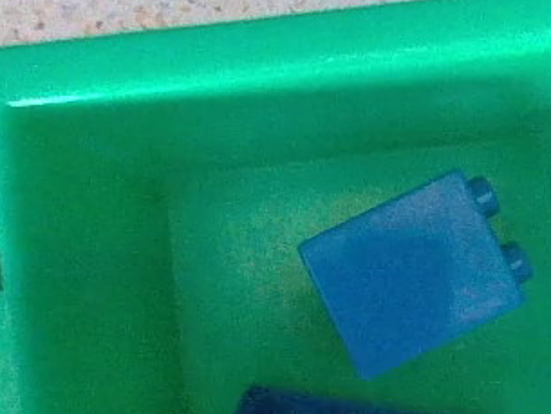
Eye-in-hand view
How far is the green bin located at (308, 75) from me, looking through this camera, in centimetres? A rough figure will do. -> The green bin located at (308, 75) is at a depth of 11 cm.
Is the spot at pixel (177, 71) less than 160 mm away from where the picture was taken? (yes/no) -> Yes
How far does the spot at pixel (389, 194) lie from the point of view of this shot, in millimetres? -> The distance between the lens and the spot at pixel (389, 194) is 178 mm.
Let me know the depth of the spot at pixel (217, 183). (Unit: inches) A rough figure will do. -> The spot at pixel (217, 183) has a depth from the camera of 7 in.
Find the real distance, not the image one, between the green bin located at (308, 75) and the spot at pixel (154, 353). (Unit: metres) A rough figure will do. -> The green bin located at (308, 75) and the spot at pixel (154, 353) sit about 0.08 m from each other.
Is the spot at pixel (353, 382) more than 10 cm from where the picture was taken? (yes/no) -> Yes
